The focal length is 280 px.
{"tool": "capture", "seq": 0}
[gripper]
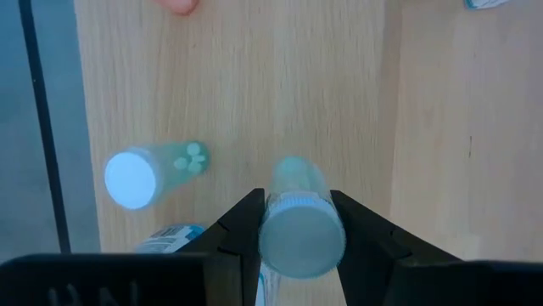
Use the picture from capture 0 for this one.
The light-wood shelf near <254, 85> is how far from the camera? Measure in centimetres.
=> 16.5cm.
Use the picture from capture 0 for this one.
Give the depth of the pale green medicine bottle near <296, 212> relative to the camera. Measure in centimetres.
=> 7.7cm.
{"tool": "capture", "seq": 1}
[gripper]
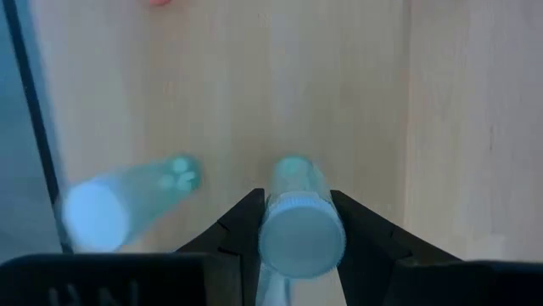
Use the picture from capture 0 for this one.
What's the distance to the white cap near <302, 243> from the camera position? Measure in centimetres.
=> 7.8cm.
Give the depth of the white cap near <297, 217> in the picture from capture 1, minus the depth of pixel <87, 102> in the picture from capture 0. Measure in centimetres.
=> -11.1cm.
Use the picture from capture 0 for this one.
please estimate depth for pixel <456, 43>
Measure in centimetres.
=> 26.7cm.
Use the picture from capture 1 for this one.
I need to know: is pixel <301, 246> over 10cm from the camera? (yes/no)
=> No.
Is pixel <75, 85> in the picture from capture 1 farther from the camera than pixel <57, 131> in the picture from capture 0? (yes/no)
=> No.
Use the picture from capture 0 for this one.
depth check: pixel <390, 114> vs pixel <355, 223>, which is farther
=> Pixel <390, 114>.
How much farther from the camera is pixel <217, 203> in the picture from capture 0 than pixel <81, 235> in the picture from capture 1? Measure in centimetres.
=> 8.5cm.
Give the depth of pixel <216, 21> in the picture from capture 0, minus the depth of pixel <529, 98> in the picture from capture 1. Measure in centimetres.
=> -7.8cm.
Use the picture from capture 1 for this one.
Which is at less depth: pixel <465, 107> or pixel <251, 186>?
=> Pixel <251, 186>.
